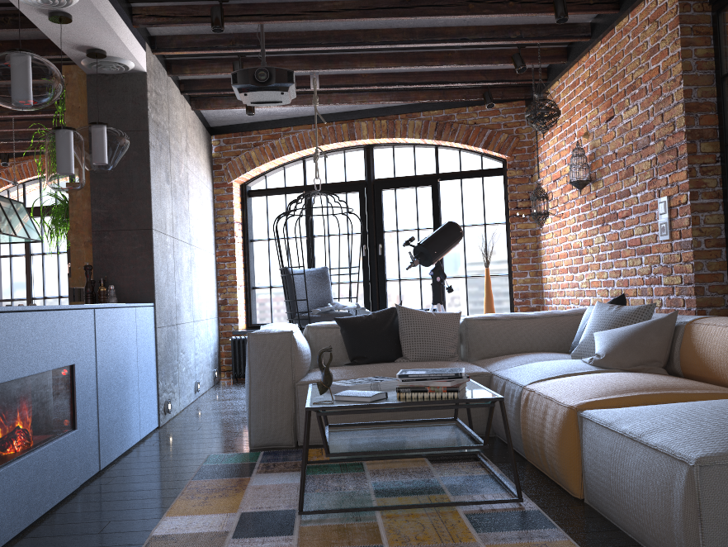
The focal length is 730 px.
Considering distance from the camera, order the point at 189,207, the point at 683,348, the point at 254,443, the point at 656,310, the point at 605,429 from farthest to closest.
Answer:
the point at 189,207 → the point at 656,310 → the point at 254,443 → the point at 683,348 → the point at 605,429

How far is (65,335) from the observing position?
3.21 metres

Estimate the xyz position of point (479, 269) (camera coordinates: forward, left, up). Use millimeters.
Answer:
(44756, -7070, 226)

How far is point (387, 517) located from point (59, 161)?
2.52m

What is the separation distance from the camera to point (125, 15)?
14.7 feet

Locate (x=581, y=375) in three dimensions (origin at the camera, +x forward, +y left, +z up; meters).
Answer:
(3.42, -1.01, -0.48)

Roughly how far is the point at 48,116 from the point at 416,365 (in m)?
4.87

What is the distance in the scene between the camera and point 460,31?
5277 mm

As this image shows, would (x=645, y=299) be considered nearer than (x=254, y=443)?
No

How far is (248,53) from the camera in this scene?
5.60m

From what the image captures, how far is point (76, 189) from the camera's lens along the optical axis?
391cm

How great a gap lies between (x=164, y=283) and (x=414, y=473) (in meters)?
2.67

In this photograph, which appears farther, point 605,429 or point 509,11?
point 509,11

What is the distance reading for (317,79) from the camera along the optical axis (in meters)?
6.25

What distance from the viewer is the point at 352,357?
182 inches

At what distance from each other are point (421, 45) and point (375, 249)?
110 inches

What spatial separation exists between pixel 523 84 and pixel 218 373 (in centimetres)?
418

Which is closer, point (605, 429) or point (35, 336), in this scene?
point (605, 429)

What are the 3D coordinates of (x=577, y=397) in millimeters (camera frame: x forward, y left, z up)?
(2965, -861, -498)

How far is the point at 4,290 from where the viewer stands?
4125 cm

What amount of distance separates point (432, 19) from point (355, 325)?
7.28 feet

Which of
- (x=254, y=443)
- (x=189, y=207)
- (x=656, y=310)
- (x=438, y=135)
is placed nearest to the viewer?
(x=254, y=443)

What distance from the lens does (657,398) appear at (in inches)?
113
